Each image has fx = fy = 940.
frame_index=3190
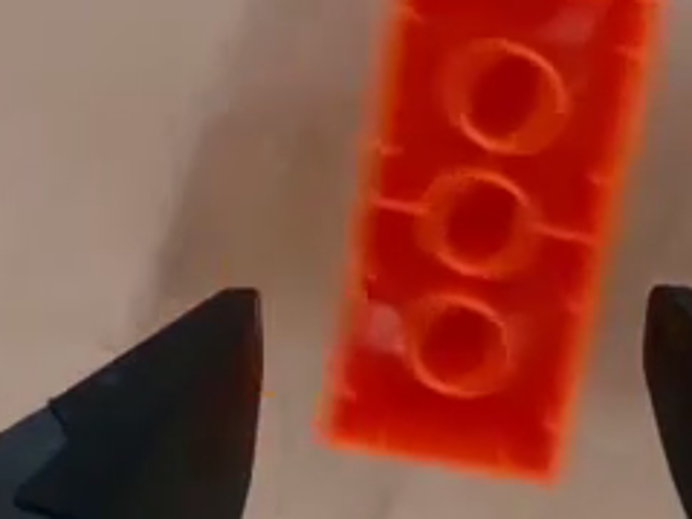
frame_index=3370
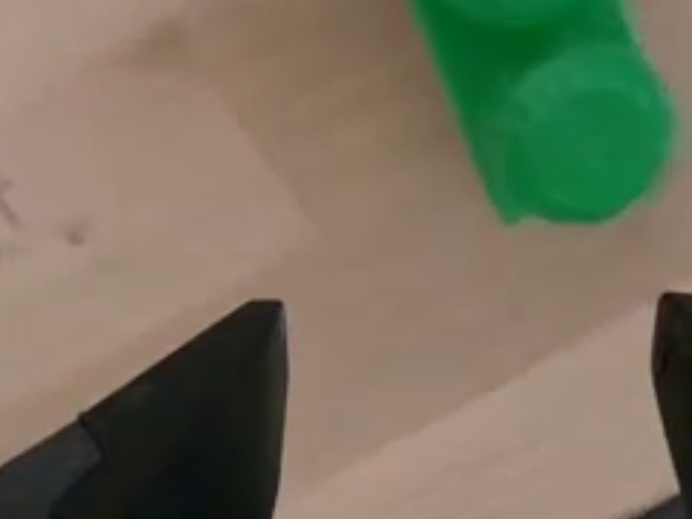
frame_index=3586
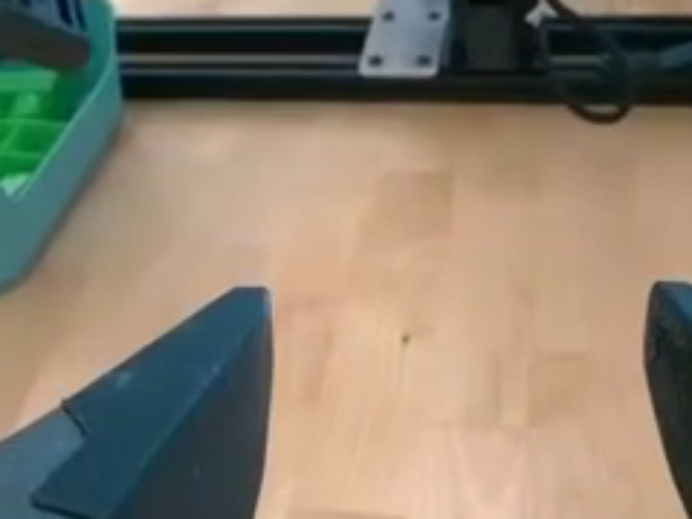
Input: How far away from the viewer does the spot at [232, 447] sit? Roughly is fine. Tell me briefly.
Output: Depth: 88 millimetres.
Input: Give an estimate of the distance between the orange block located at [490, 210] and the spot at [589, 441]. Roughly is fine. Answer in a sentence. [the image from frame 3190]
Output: I get 48 millimetres.
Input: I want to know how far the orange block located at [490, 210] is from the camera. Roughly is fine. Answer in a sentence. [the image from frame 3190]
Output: Its depth is about 108 millimetres.
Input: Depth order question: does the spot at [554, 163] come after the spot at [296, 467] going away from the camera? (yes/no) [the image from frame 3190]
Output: No.
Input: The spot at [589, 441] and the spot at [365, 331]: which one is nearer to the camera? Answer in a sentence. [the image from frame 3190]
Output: The closer one is the spot at [365, 331].
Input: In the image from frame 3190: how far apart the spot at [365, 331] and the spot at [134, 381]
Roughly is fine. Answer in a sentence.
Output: It comes to 37 millimetres.
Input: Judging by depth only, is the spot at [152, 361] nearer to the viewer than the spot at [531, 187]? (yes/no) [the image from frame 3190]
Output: Yes.
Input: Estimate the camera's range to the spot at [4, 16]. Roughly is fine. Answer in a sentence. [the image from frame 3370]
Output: The spot at [4, 16] sits about 160 millimetres away.
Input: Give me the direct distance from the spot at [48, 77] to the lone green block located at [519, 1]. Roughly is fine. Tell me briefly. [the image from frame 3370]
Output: Just about 86 millimetres.
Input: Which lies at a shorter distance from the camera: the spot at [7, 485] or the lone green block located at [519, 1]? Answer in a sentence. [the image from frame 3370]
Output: The nearer one is the spot at [7, 485].
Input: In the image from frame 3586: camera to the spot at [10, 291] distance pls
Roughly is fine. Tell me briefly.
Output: Looks like 507 millimetres.
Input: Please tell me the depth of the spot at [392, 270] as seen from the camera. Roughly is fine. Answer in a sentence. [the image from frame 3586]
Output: I'd estimate 482 millimetres.
